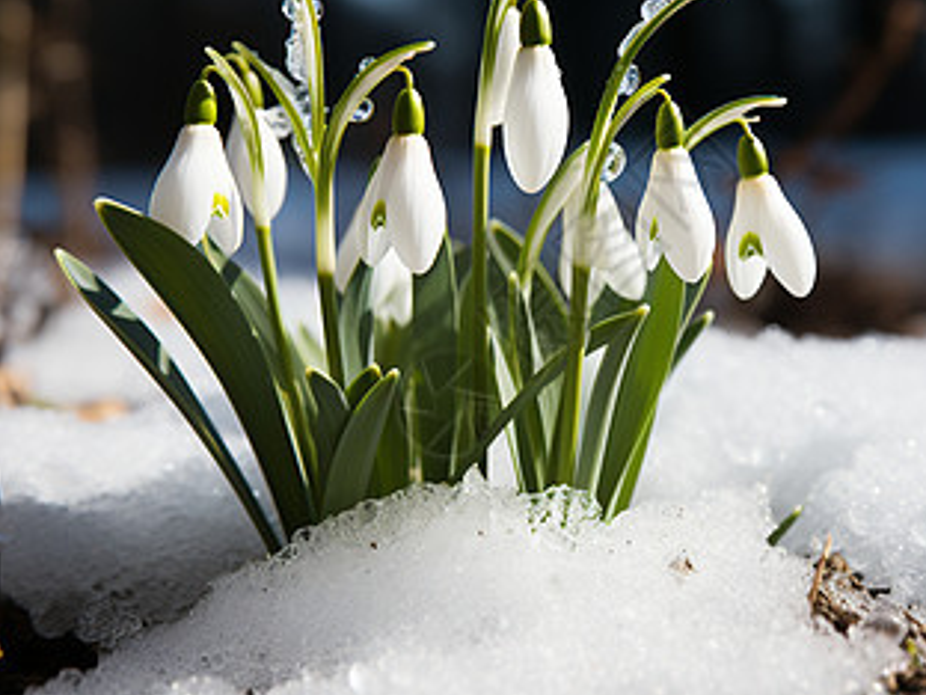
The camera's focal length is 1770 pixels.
The green leaf located at column 218, row 348 is how far from the clump of snowdrops located at column 428, row 292?
Answer: 3.5 cm
Let's figure out how wide the green leaf located at column 218, row 348 is.
Answer: 0.7 cm
Q: distance between the drooping white flower located at column 399, row 200 and the green stem located at column 479, row 283?
Answer: 2.8 cm
